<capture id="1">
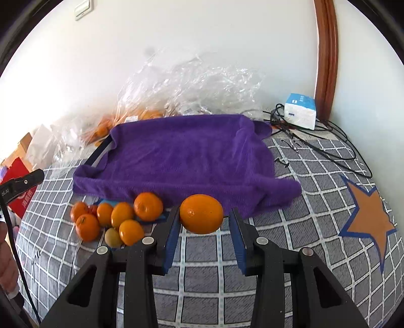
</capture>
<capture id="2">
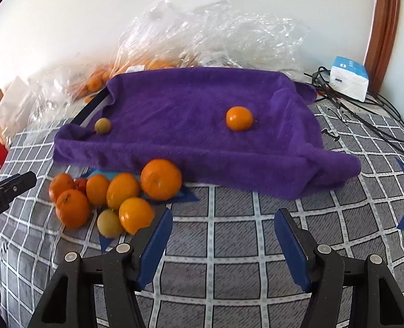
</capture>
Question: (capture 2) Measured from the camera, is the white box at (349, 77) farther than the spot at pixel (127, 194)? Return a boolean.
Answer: true

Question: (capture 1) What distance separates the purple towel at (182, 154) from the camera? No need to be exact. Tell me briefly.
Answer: That's 289 mm.

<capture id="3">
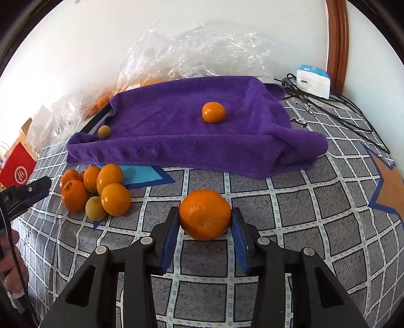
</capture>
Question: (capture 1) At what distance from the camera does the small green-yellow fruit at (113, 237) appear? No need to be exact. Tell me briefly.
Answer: I'd say 161 mm.

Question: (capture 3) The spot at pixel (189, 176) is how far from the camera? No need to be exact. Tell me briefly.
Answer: 166 mm.

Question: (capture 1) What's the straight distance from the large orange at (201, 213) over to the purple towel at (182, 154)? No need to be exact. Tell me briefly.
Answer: Just about 200 mm.

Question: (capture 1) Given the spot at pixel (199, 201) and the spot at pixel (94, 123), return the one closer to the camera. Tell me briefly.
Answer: I'd say the spot at pixel (199, 201).

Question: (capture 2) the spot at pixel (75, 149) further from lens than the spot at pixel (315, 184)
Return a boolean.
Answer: true

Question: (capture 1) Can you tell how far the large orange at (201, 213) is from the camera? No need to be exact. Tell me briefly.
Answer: Maybe 103 mm.

